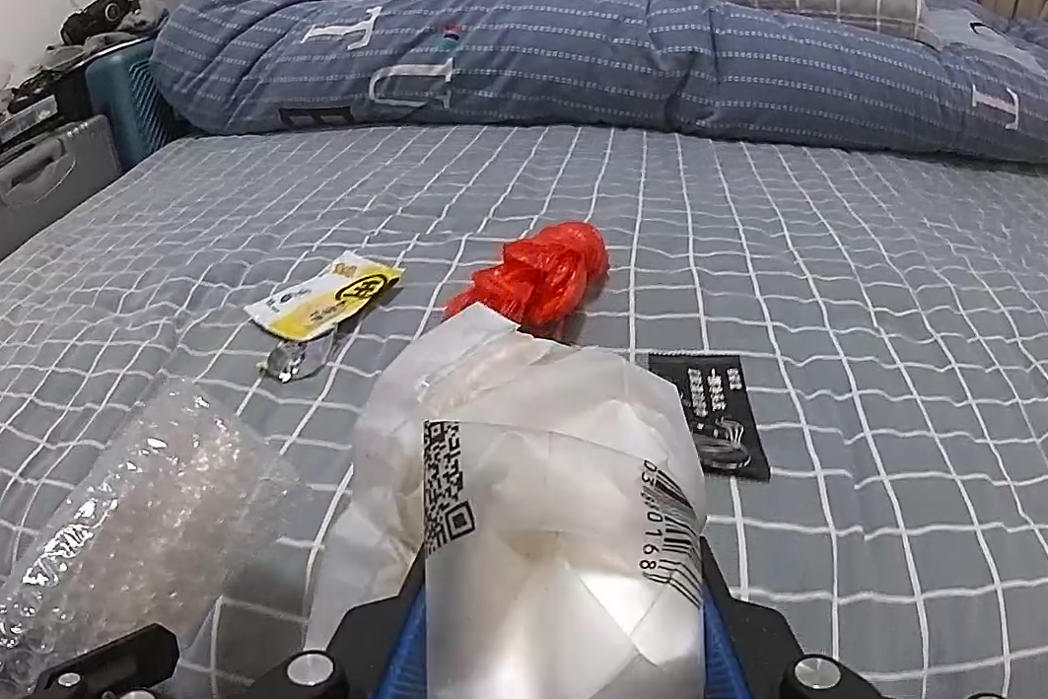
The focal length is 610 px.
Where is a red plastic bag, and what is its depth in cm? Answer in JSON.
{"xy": [545, 273], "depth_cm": 37.7}
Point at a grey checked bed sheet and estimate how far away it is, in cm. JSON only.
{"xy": [948, 377], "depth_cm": 36.8}
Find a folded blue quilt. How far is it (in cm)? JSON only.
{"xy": [633, 51], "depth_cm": 76.1}
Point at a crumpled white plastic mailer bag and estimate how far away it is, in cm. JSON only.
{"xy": [545, 544], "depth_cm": 9.4}
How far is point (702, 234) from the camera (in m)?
0.536
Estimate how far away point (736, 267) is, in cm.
47.9
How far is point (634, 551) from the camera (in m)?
0.094
